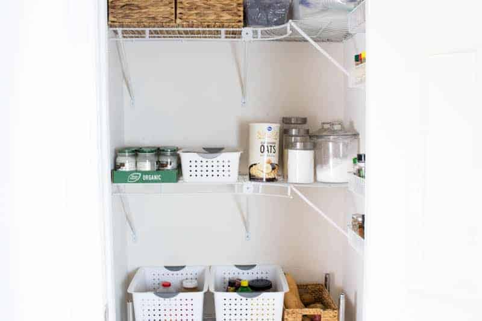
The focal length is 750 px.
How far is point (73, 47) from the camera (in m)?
2.242
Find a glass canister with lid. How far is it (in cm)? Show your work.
Position in the image: (334, 152)
Edge pixels: (331, 182), (337, 121)
Span in pixels = sqrt((337 - 331)^2 + (182 - 121)^2) = 61 px
Real span: about 24.2 cm
Depth = focal length * real span / span in pixels = 750 * 24.2 / 61 = 297.5 cm
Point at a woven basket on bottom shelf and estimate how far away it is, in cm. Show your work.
Position in the image: (318, 298)
Edge pixels: (284, 312), (332, 300)
Span in pixels = sqrt((332 - 284)^2 + (312 - 300)^2) = 49 px
Real span: about 20.4 cm
Depth = focal length * real span / span in pixels = 750 * 20.4 / 49 = 312.2 cm
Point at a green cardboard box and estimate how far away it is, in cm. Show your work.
Position in the image: (145, 176)
Edge pixels: (112, 177), (178, 176)
Span in pixels = sqrt((178 - 112)^2 + (177 - 176)^2) = 66 px
Real span: about 26.3 cm
Depth = focal length * real span / span in pixels = 750 * 26.3 / 66 = 298.9 cm
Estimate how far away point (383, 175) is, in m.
2.163
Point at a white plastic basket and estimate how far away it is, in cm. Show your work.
Position in the image: (248, 299)
Edge pixels: (209, 290), (284, 296)
Span in pixels = sqrt((284 - 209)^2 + (296 - 290)^2) = 75 px
Real span: about 29.6 cm
Depth = focal length * real span / span in pixels = 750 * 29.6 / 75 = 296.0 cm
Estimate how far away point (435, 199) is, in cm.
208.4
